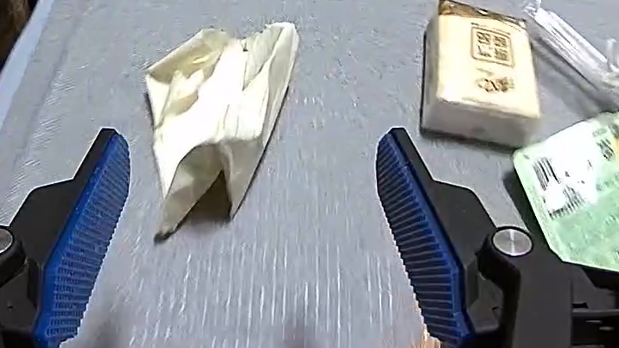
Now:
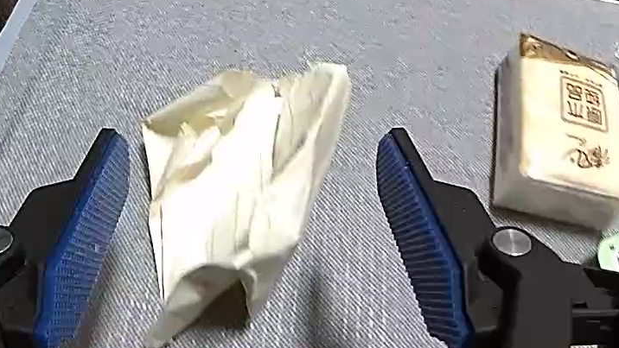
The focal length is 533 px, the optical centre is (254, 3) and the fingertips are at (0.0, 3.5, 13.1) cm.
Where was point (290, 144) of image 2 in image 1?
[252, 72]
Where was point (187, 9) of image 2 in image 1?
out of view
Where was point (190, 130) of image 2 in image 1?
[181, 75]
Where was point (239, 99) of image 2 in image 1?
[217, 51]
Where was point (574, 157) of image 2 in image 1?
[482, 84]
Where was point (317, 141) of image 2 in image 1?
[271, 68]
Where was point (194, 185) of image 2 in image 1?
[185, 114]
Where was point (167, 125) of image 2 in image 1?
[164, 72]
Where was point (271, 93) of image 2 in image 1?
[240, 48]
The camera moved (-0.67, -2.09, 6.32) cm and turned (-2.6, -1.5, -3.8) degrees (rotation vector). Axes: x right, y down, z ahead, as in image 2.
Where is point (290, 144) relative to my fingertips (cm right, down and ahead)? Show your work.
Same point in image 1: (252, 72)
Lens distortion: small
With the camera's turn undone = (252, 72) rotated by (2.6, 1.5, 3.8) degrees = (262, 48)
Parallax in y = 48 - 144 = -96 px
Pixels from centre = 48 - 3 = 45 px
Depth = (focal length · move down - pixels from centre · move ahead) / parallax = (533 · (-2.09) - 45 · 6.32) / (-96) = (-1113.97 - 284.4) / (-96) = -1398.37 / (-96) = 14.6 cm
Right of the camera ≈ 1.0 cm
Down from the camera ≈ 4.0 cm
From the fingertips = (right, down, depth) - fingertips = (1.0, 4.0, 14.6) - (0.0, 3.5, 13.1) = (1.0, 0.5, 1.5) cm
Between the fingers? maybe
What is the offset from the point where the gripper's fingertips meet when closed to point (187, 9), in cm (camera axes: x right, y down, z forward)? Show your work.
Same point in image 1: out of view, so can't triangulate
Depth ≈ 21.5 cm
Right of the camera = (x - centre x) · depth / focal length = (187 - 254) · 21.5 / 533 = -2.7 cm
Down from the camera = (y - centre y) · depth / focal length = (9 - 3) · 21.5 / 533 = 0.2 cm
From the fingertips = (right, down, depth) - fingertips = (-2.7, 0.2, 21.5) - (0.0, 3.5, 13.1) = (-2.7, -3.3, 8.4) cm
Between the fingers? no
